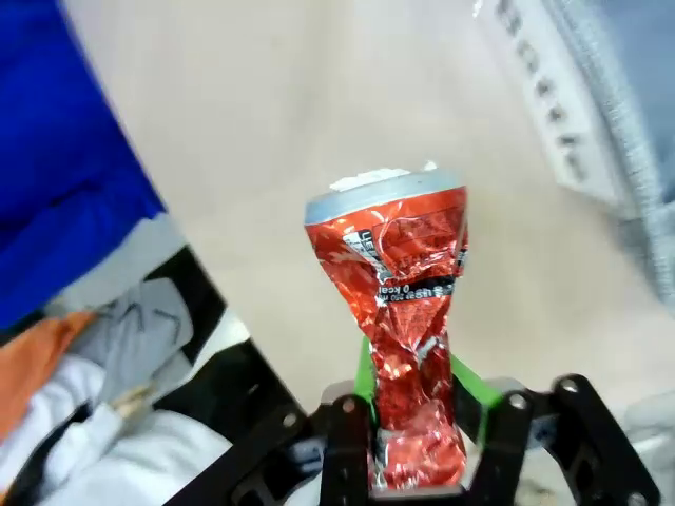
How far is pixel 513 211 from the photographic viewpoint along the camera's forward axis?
228mm

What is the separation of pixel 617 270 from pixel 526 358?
0.100 m

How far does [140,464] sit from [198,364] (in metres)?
0.922

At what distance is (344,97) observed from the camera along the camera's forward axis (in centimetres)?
23.9

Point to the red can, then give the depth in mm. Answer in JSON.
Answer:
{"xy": [406, 294], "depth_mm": 105}

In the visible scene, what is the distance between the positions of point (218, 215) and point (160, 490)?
0.293 meters

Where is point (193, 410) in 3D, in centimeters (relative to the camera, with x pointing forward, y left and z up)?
(45.5, 19.1, -20.1)

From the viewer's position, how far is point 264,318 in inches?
14.30

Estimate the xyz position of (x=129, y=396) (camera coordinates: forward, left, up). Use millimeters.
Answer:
(497, 317, -210)

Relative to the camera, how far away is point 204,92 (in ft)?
0.910

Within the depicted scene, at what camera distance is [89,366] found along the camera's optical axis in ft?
2.438

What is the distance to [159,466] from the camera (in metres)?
0.346

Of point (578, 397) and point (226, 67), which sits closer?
point (578, 397)

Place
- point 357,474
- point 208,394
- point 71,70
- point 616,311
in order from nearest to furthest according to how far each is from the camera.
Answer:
point 357,474
point 616,311
point 71,70
point 208,394

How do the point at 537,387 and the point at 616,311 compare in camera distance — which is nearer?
the point at 616,311

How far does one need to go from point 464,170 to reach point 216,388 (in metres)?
0.445

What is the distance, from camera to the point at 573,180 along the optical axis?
17.4 cm

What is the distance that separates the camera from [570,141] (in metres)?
0.153
